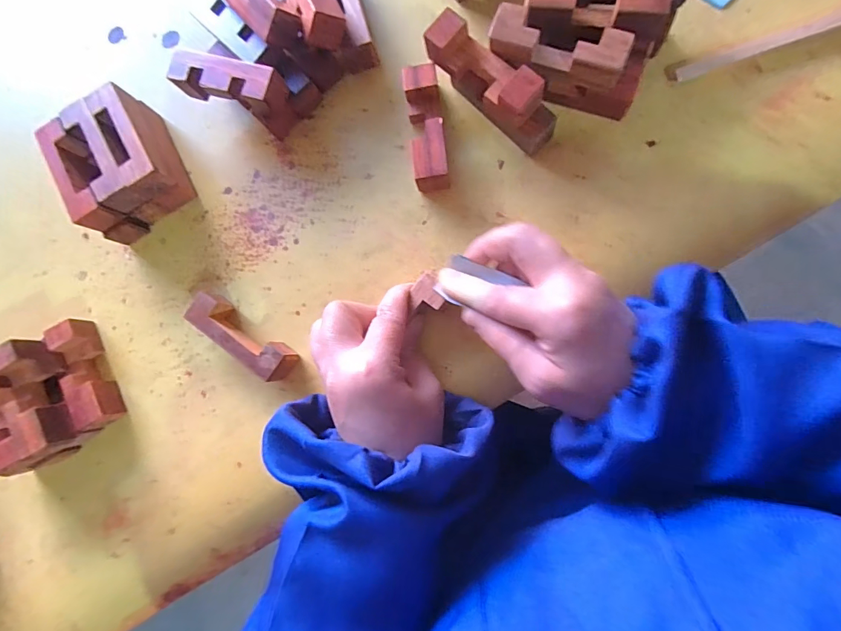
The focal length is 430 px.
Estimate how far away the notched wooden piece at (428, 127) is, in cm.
28.0
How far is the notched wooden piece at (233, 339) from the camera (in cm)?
29.0
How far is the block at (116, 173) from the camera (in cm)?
30.2
